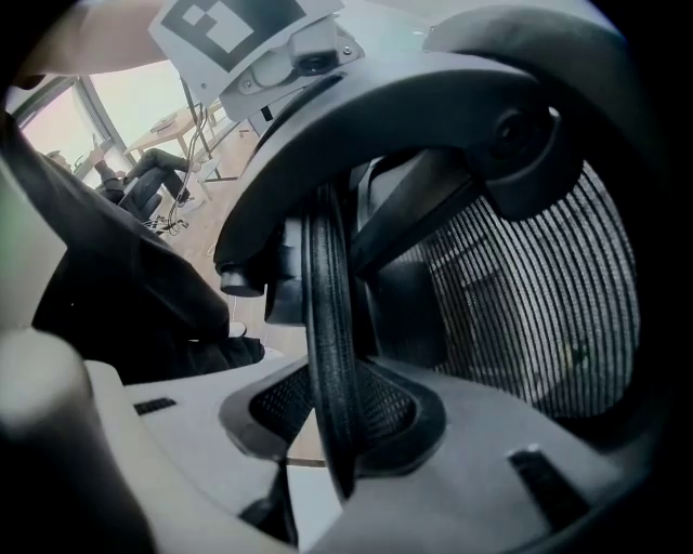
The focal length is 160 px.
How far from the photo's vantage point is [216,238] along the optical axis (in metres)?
1.163
